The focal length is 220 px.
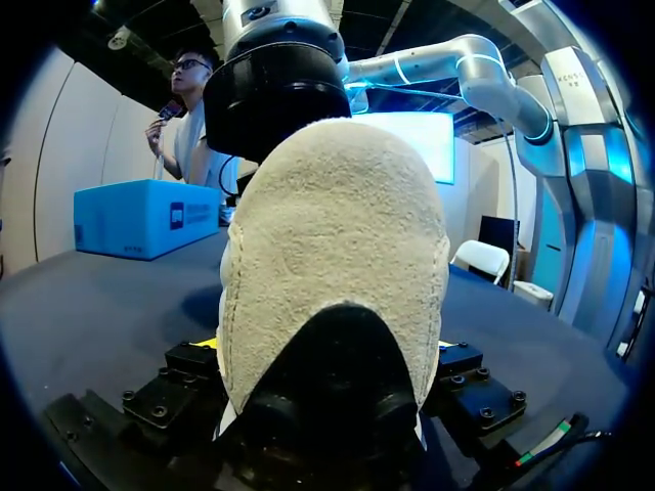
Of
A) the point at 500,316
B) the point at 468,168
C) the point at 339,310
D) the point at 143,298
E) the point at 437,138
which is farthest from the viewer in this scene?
the point at 468,168

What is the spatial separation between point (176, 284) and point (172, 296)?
3.6cm

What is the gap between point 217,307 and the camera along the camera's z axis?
19.2 cm

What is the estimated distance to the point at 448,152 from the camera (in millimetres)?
1446

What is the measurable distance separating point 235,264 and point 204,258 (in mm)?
350

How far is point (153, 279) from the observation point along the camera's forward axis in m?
0.22

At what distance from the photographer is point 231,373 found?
0.05 m

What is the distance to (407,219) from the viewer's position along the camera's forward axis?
5.8 cm

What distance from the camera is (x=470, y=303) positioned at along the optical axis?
0.799 ft

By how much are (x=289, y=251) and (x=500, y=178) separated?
11.211 ft

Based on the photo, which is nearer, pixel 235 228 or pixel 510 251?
pixel 235 228

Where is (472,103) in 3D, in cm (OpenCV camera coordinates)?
(31.5, -31.5, 30.3)

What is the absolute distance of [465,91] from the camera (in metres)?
0.28

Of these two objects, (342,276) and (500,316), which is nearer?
(342,276)

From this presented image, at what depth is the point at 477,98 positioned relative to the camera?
0.901 feet

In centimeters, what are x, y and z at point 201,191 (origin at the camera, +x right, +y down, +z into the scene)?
(-32.0, -15.0, 47.6)

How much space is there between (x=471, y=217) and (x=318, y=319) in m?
2.74

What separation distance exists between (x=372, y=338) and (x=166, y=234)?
1.414 feet

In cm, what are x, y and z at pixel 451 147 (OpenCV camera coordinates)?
(104.2, -84.7, 142.2)

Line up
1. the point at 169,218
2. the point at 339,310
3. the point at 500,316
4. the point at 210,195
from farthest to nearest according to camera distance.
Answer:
the point at 210,195 → the point at 169,218 → the point at 500,316 → the point at 339,310

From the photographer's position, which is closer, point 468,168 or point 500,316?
point 500,316

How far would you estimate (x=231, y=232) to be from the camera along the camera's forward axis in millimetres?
63

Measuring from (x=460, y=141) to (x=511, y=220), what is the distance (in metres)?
1.08
